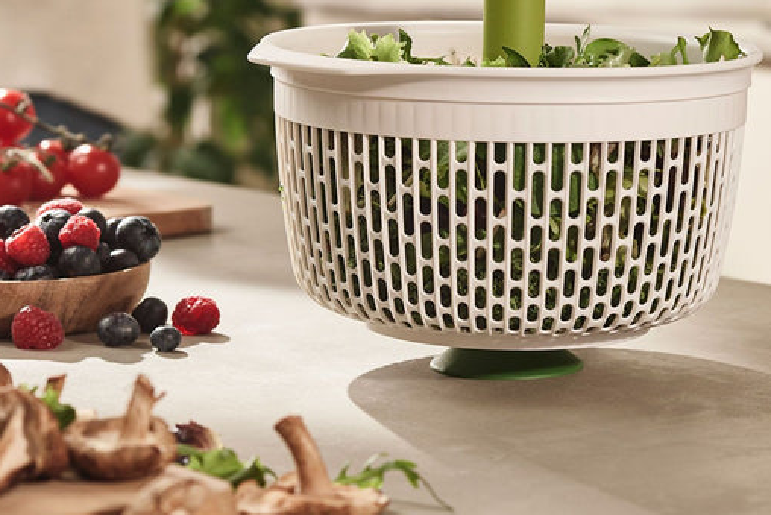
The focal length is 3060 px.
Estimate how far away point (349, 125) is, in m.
1.44
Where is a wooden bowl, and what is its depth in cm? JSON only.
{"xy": [9, 298], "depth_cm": 158.5}
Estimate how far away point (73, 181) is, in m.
1.94
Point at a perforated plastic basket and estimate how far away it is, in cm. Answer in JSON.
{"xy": [506, 184], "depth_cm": 141.2}
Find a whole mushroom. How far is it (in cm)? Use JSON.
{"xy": [308, 489], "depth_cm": 127.4}
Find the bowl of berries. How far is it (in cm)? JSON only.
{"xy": [22, 268], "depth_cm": 160.5}
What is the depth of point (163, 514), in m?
1.21
